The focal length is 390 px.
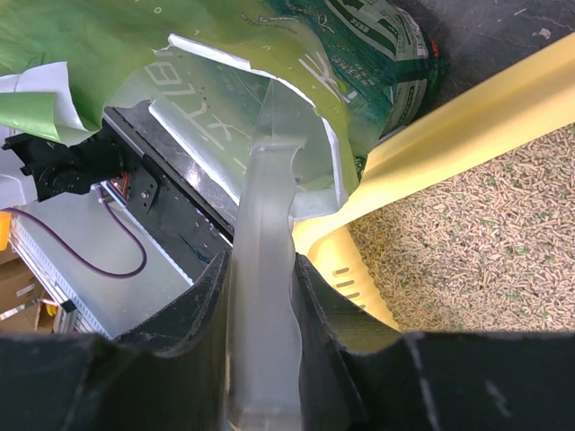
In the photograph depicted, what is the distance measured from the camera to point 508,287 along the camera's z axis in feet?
1.101

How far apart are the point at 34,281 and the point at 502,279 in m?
3.232

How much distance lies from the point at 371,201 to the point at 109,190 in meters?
0.516

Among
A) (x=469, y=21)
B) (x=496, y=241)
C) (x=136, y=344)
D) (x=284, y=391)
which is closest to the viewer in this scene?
(x=136, y=344)

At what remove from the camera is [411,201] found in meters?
0.361

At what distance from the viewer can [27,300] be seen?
2.813 meters

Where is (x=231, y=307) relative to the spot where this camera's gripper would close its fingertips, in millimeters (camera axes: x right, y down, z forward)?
(-8, 11, -28)

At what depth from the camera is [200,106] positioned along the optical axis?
180 millimetres

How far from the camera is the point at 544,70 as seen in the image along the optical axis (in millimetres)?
216

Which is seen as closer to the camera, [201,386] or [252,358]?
[201,386]

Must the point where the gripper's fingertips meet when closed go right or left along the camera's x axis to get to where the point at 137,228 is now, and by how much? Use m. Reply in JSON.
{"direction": "left", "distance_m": 0.241}

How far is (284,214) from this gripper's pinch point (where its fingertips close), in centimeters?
2.0

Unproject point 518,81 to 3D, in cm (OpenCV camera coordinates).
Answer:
(13.1, -7.6, 22.4)

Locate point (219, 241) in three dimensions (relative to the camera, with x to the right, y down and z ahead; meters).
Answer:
(-0.095, 0.037, 0.536)

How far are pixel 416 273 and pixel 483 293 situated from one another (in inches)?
2.38

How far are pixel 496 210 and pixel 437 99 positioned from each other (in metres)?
0.104

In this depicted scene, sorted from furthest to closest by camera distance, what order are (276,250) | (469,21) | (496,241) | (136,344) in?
(496,241) → (469,21) → (276,250) → (136,344)

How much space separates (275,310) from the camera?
120mm

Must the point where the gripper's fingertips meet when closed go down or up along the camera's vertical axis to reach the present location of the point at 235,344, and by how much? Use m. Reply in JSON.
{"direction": "down", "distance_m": 0.020}

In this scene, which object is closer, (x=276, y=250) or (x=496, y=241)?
(x=276, y=250)

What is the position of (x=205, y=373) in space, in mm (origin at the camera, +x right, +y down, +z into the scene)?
(-16, 31, 75)

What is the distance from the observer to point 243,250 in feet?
0.446

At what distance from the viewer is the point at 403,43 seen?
0.270 m

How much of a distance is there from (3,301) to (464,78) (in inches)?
129.24

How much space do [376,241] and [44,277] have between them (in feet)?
2.876

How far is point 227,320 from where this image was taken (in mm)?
114
